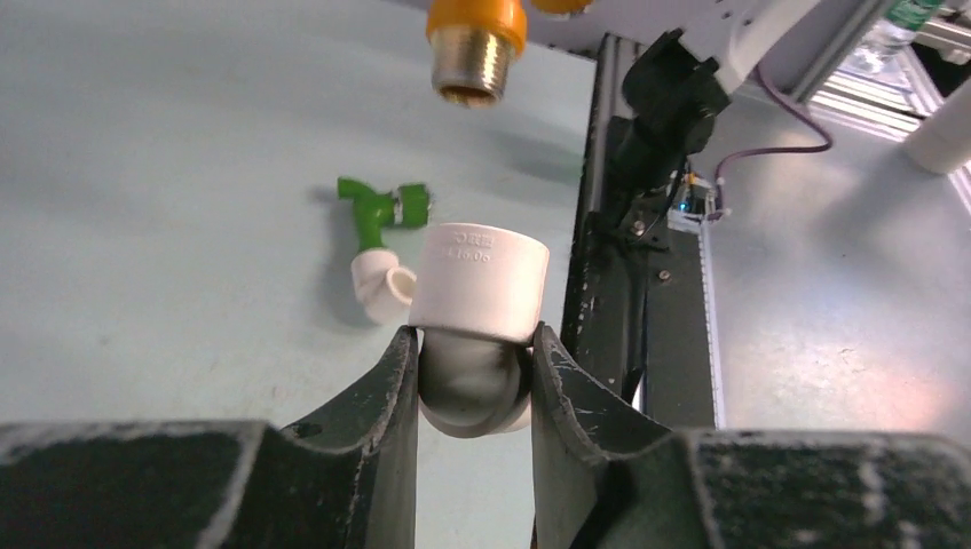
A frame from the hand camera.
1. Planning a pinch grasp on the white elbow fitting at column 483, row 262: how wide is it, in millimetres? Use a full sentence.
The white elbow fitting at column 483, row 262 measures 32 millimetres across.
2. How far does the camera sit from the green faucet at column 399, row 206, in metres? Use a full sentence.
The green faucet at column 399, row 206 has a depth from the camera of 0.427 metres.
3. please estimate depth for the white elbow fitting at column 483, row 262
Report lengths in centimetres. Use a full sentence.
Along the camera's viewing axis, the white elbow fitting at column 483, row 262 is 12.7 centimetres out.
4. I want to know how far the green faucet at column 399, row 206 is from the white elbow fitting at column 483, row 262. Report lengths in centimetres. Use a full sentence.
The actual distance between the green faucet at column 399, row 206 and the white elbow fitting at column 483, row 262 is close to 31.4 centimetres.
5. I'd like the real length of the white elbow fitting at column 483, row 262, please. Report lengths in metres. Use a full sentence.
The actual length of the white elbow fitting at column 483, row 262 is close to 0.056 metres.
